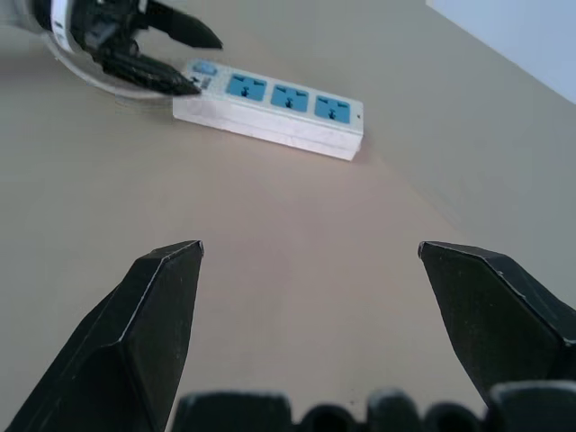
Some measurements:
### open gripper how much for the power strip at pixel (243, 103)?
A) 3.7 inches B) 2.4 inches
B) 2.4 inches

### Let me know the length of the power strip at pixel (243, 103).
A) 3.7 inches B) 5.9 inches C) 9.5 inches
B) 5.9 inches

